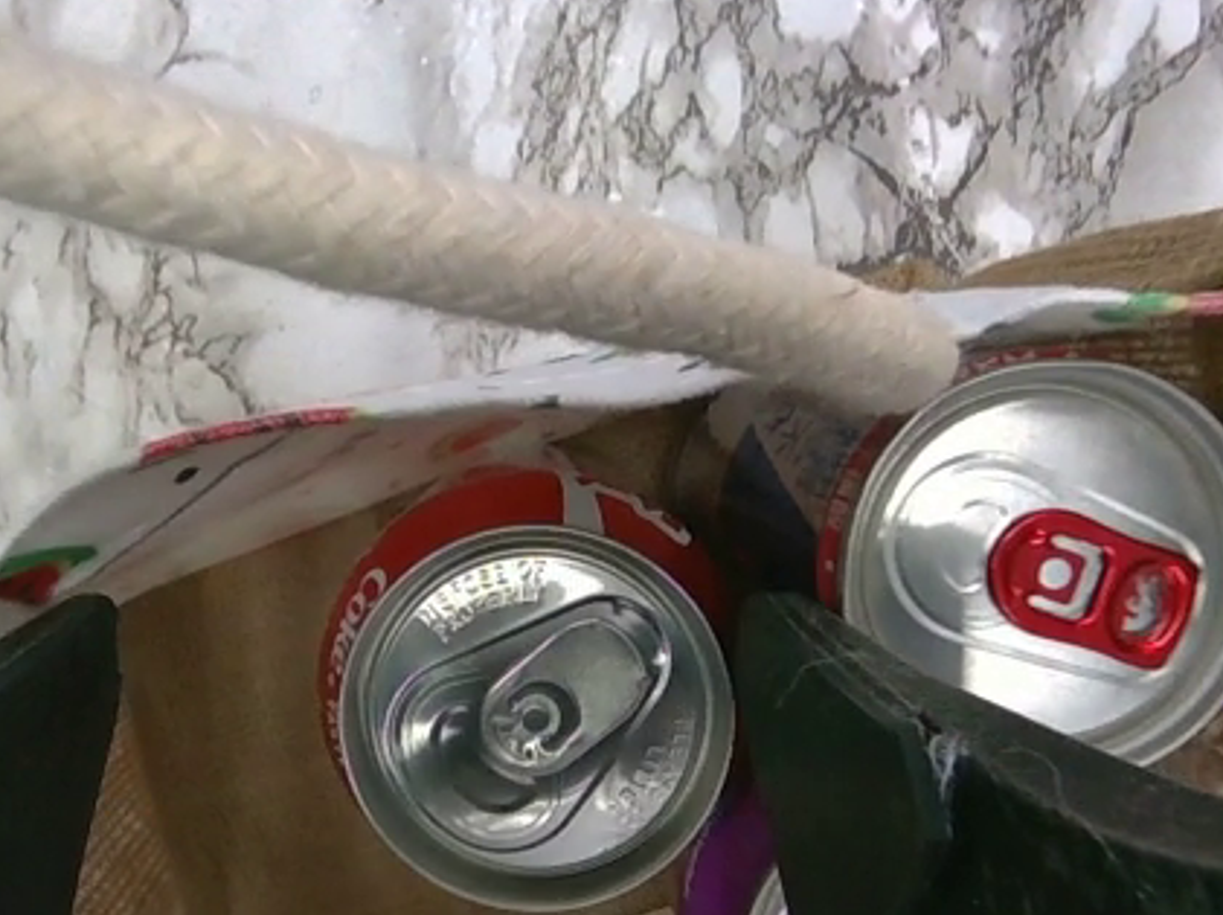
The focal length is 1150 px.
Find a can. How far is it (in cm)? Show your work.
Pixel: (524, 672)
Opposite edges: (527, 469), (527, 907)
Span in pixels = 907 - 469 = 438 px
Actual span ≈ 6.1 cm
Depth = focal length · actual span / span in pixels = 1150 · 6.1 / 438 = 16.0 cm
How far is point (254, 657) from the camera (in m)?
0.27
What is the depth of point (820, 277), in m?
0.09
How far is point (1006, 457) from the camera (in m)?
0.13
